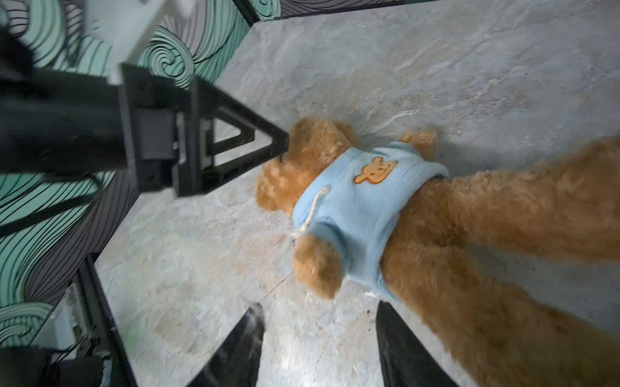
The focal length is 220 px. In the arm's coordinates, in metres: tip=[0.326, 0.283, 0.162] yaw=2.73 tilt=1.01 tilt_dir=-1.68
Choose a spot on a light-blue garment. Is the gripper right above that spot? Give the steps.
Light-blue garment: at (352, 201)
Going straight down, the gripper lands at: (382, 312)
Error right in the picture ~ 0.004 m
Error up in the picture ~ 0.075 m
Picture right, in the arm's axes = (cos(yaw), sin(yaw)) = (cos(2.73), sin(2.73)) = (-0.916, 0.400)
Picture up, in the arm's axes = (-sin(yaw), cos(yaw)) = (-0.400, -0.916)
Move = error right * picture right + error up * picture up = 0.004 * (-0.916, 0.400) + 0.075 * (-0.400, -0.916) = (-0.034, -0.067) m
Goal = tip + move = (0.326, 0.283) + (-0.034, -0.067) = (0.292, 0.216) m
Length of the move = sqrt((-0.034)**2 + (-0.067)**2) = 0.075 m
Lined up (within 0.02 m)? 0.075 >= 0.02, so no
